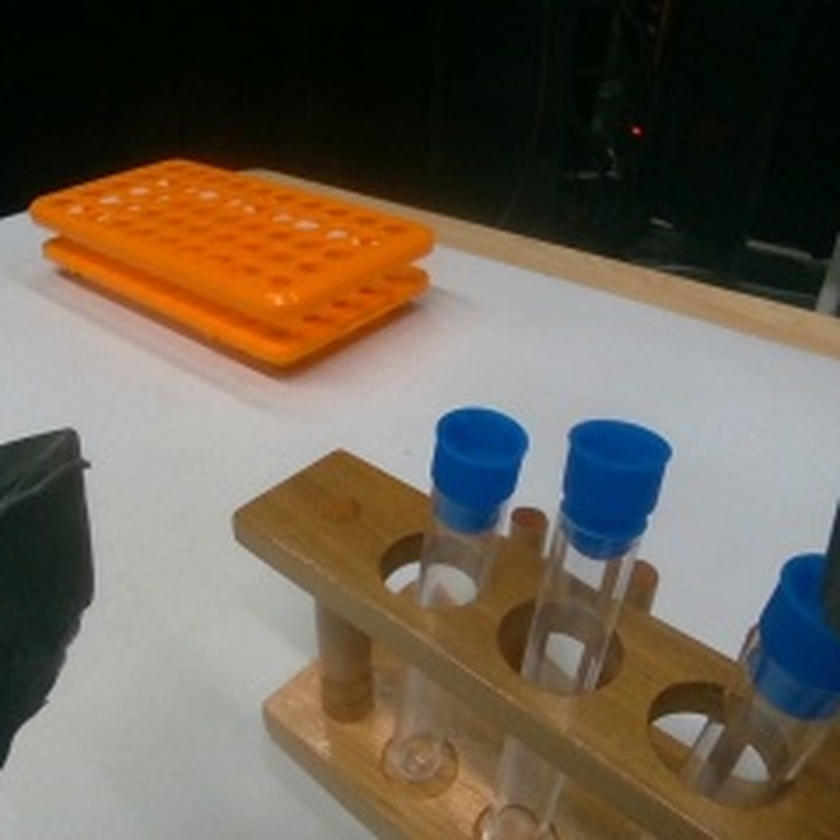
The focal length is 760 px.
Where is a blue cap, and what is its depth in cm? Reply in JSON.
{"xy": [617, 449], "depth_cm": 12.6}
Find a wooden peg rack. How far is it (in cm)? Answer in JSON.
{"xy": [334, 523], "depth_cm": 16.8}
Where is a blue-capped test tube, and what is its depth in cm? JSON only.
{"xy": [803, 677], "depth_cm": 10.2}
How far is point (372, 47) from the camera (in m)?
1.641
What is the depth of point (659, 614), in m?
0.255
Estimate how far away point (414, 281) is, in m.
0.436
